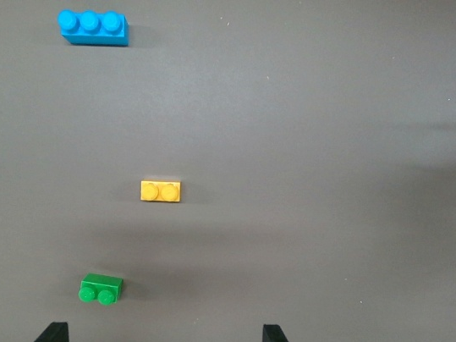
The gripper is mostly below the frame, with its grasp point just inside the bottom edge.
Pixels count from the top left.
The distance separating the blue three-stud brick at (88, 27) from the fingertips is 17.4 inches.
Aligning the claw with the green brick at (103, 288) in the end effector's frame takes 5.1 inches to the left and 4.1 inches down.
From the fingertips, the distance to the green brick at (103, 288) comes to 15.9 inches.
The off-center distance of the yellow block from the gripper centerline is 1.7 inches to the left.
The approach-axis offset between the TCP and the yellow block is 14.3 inches.
